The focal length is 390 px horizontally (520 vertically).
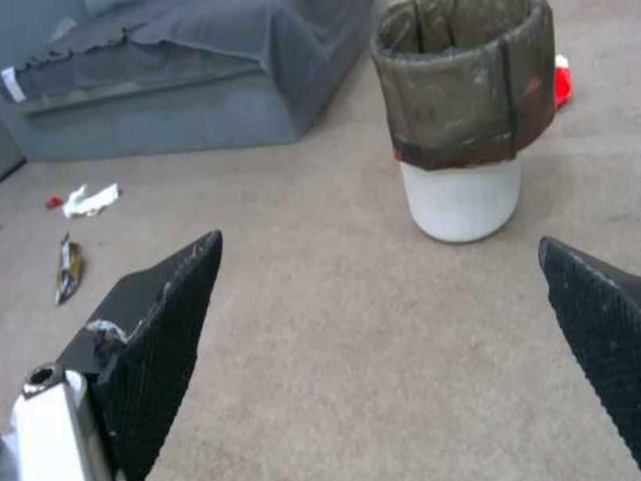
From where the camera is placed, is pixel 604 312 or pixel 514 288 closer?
pixel 604 312

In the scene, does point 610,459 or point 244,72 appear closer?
point 610,459

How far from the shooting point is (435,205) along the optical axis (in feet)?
2.097

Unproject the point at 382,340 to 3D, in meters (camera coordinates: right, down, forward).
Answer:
(0.095, 0.113, 0.578)

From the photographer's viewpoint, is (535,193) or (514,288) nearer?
(514,288)

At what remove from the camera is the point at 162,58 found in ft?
3.647

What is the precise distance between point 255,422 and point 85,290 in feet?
2.051

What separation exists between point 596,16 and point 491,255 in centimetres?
82.7

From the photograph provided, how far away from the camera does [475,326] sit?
541mm

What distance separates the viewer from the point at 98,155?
155.9 cm

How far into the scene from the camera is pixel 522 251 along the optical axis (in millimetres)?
601

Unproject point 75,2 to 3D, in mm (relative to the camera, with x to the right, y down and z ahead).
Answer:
(-1103, -804, 1796)

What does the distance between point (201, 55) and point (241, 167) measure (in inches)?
9.60

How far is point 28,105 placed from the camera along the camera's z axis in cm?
152.0

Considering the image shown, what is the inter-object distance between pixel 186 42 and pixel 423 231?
74.4cm

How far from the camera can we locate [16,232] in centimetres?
133.6

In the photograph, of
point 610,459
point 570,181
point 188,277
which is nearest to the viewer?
point 188,277

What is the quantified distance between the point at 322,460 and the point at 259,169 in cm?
70.9

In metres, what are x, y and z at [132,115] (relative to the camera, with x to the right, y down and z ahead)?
(-0.631, -0.316, 1.337)

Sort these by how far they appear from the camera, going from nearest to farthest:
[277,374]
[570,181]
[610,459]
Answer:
[610,459] → [277,374] → [570,181]

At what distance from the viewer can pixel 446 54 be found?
495 millimetres

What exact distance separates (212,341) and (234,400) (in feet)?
0.408

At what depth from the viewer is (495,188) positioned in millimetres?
602
